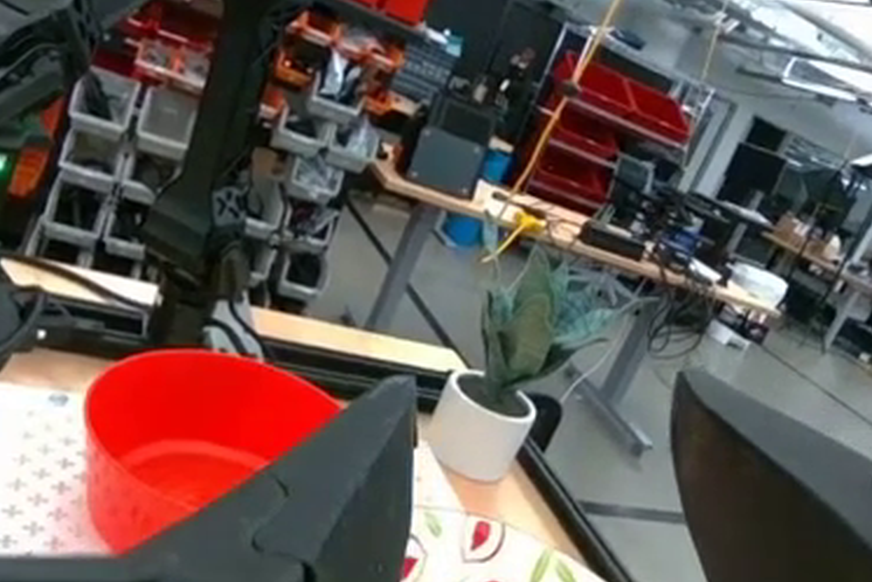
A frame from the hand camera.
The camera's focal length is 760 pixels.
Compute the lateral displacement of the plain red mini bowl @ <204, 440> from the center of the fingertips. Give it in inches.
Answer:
left: 5.3
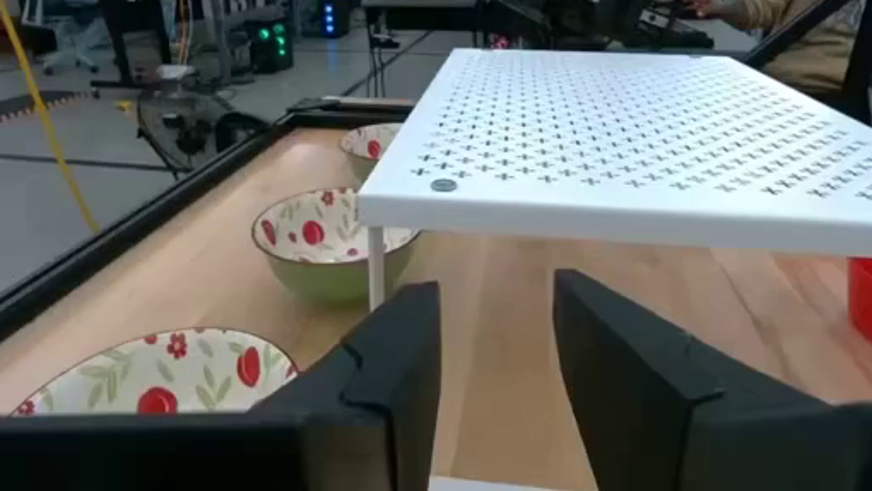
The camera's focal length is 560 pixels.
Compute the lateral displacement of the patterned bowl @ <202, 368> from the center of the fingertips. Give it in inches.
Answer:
left: 5.2
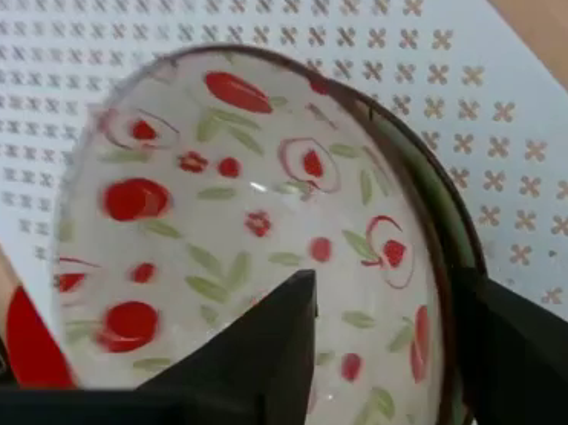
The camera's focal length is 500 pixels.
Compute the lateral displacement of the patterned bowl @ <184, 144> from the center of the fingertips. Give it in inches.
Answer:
left: 2.0
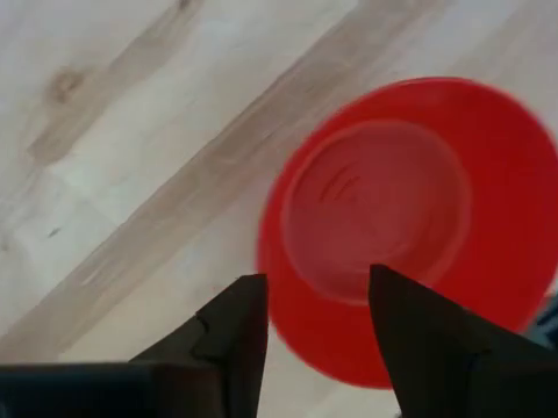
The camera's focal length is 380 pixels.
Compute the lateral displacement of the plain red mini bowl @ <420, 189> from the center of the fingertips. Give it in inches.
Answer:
right: 2.0
